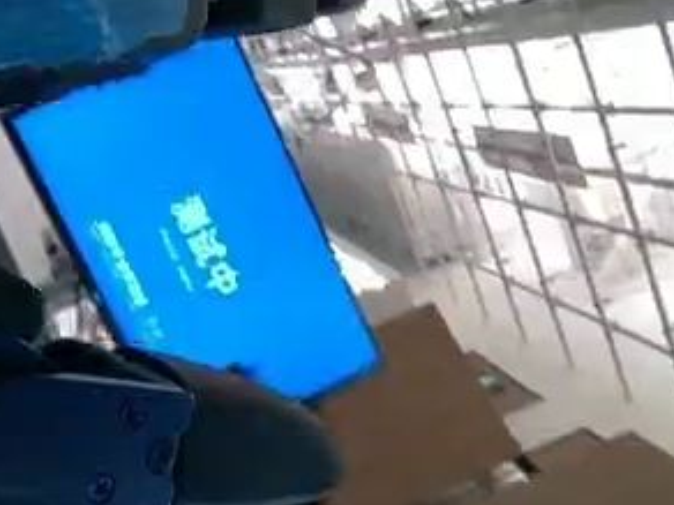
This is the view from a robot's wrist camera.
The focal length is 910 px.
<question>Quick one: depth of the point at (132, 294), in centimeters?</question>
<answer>Roughly 125.8 cm from the viewpoint.</answer>
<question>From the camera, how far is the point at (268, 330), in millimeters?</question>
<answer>About 1333 mm from the camera.</answer>
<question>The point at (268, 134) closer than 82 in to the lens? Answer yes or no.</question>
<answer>Yes</answer>
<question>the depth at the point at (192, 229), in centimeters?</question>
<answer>Depth: 127.2 cm.</answer>
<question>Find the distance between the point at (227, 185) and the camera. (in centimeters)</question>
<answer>Somewhere near 127.9 cm.</answer>
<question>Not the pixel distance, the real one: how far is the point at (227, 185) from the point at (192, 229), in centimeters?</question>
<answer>Best guess: 7.9 cm.</answer>
